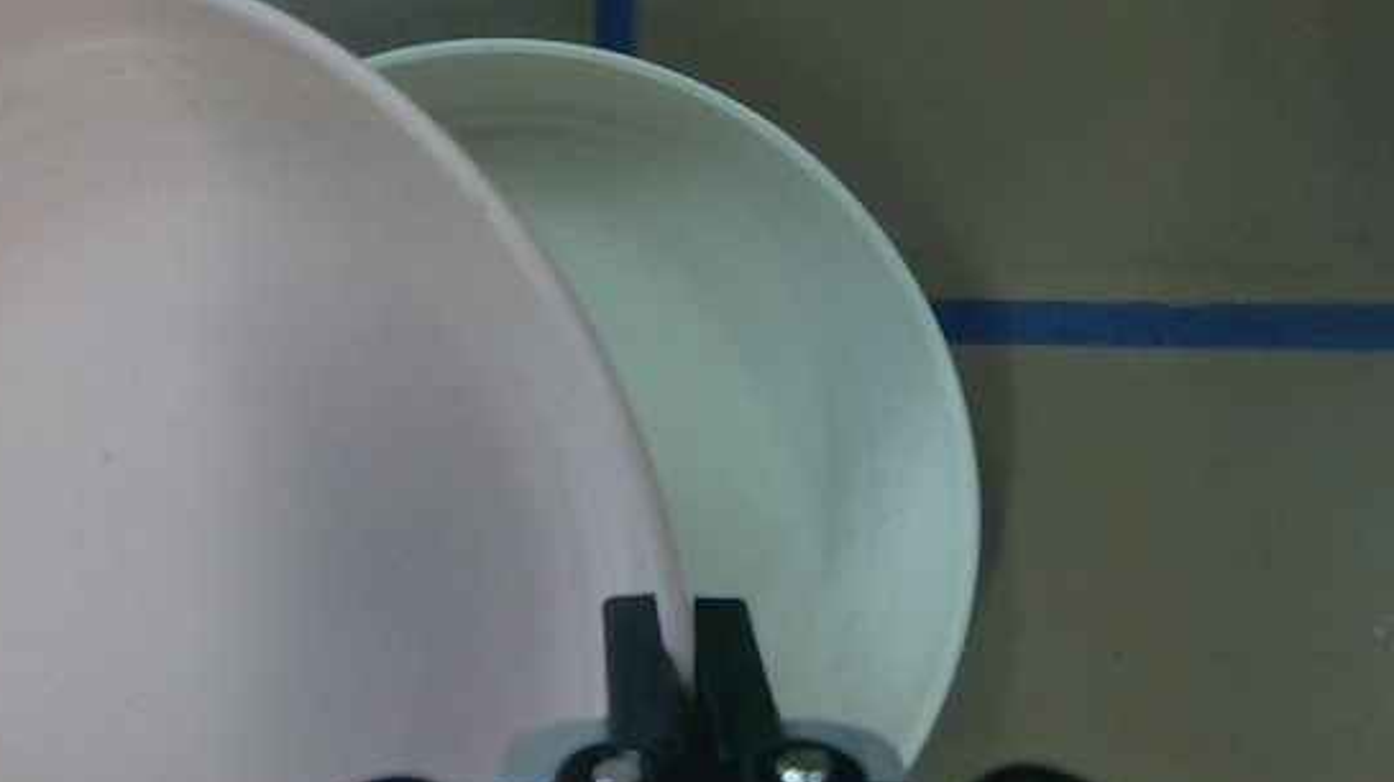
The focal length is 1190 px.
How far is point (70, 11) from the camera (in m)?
0.172
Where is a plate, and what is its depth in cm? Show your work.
Location: (771, 338)
Opposite edges: (567, 45), (950, 679)
Size in the image = √((950 - 567)² + (679 - 45)²) = 741 px
Real size ≈ 14.9 cm
Depth = focal length · real size / size in the image = 1190 · 14.9 / 741 = 23.9 cm
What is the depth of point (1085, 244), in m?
0.254
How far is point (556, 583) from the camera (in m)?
0.168
